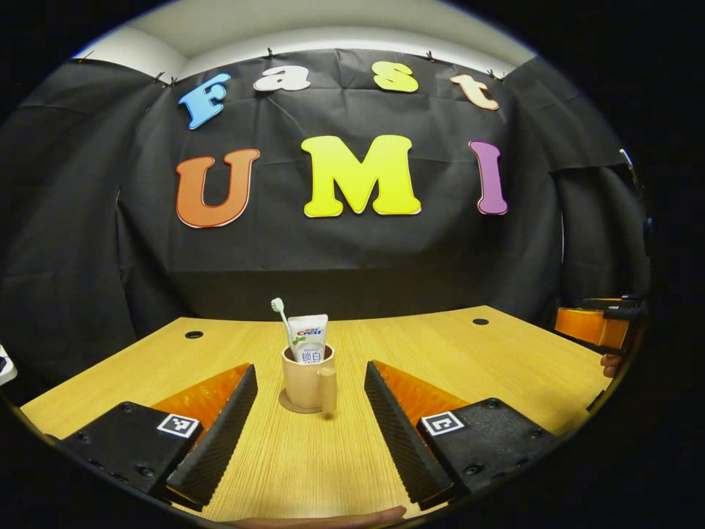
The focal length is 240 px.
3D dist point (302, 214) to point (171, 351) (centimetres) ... 53
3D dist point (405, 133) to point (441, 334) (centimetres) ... 70
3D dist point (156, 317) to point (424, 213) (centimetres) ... 94
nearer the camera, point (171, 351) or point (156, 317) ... point (171, 351)
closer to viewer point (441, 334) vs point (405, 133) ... point (441, 334)
